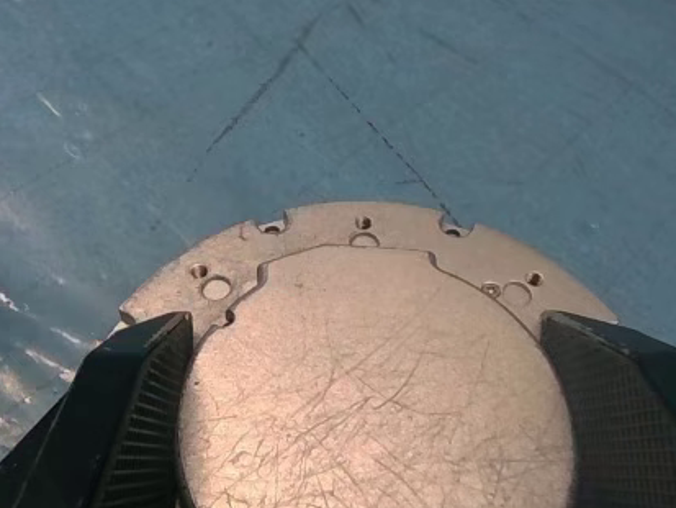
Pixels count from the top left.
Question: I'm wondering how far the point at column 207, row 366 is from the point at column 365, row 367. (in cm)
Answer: Roughly 2.3 cm

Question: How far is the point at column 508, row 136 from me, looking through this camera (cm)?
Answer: Roughly 19.1 cm

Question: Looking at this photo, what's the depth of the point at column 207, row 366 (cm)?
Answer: Roughly 9.4 cm

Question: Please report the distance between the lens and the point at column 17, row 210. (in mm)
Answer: Roughly 149 mm

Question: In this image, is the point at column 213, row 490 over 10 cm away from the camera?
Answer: No

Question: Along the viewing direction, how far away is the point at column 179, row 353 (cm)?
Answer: Roughly 9.5 cm

